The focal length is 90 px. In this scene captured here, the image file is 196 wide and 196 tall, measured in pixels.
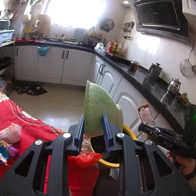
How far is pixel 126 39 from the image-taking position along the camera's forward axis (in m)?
1.437

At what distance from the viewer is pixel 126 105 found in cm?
61.8

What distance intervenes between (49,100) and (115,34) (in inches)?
71.96

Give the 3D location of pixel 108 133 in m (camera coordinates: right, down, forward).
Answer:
(0.010, 0.034, 0.085)

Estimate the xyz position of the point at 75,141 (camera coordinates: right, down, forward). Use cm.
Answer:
(-1.9, 3.9, 7.4)

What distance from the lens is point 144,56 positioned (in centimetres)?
110.2

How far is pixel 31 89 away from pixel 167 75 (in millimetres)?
1876

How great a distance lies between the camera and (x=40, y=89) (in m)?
1.289

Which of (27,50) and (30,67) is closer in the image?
(27,50)

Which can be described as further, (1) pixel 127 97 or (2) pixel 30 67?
(2) pixel 30 67

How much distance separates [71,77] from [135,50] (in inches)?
44.66

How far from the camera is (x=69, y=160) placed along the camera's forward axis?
7.73 inches

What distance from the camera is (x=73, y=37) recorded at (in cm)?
146.4

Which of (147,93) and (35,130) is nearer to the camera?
(35,130)

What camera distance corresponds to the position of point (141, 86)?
0.463 metres

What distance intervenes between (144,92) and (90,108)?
417 millimetres

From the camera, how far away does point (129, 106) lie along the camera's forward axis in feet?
1.950
